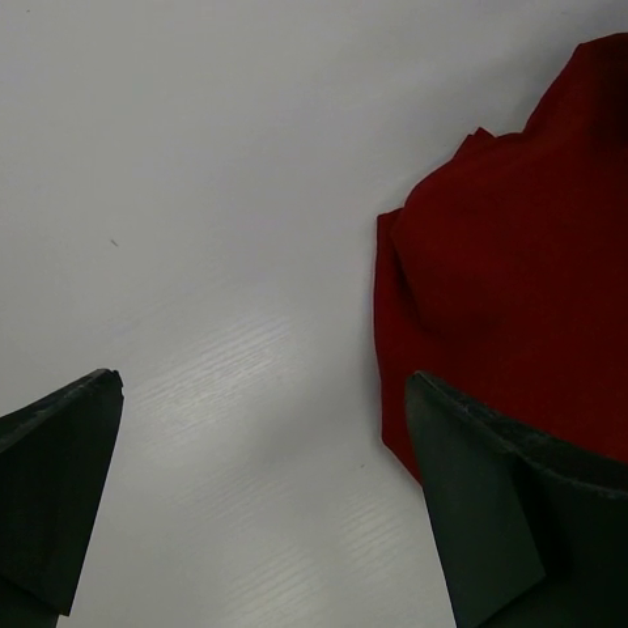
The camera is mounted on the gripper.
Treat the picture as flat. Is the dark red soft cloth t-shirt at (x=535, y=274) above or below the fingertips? Above.
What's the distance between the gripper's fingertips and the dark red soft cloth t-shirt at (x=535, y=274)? Approximately 9.3 in.
